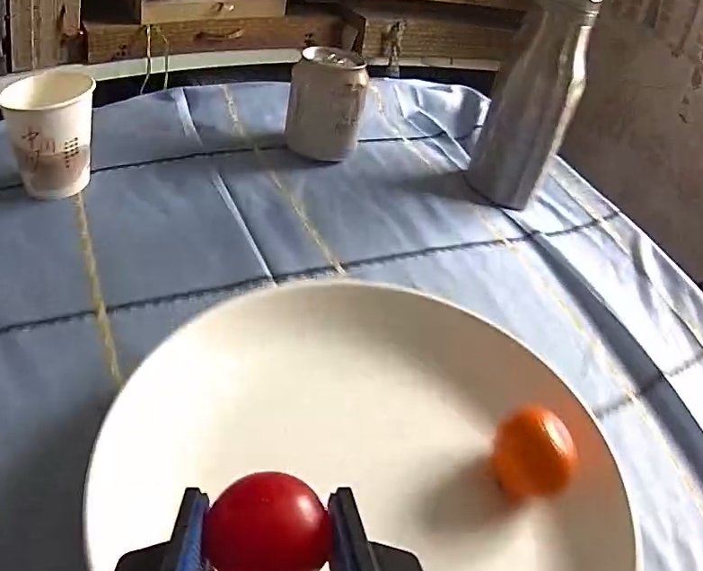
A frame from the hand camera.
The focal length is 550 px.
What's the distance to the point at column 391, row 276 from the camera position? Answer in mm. 381
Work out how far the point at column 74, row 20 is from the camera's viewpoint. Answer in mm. 1028
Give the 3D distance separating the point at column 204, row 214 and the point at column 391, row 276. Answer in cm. 14.1
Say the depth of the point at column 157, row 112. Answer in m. 0.482
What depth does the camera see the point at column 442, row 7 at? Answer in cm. 135.7
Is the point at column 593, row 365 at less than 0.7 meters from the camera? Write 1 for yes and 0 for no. 1
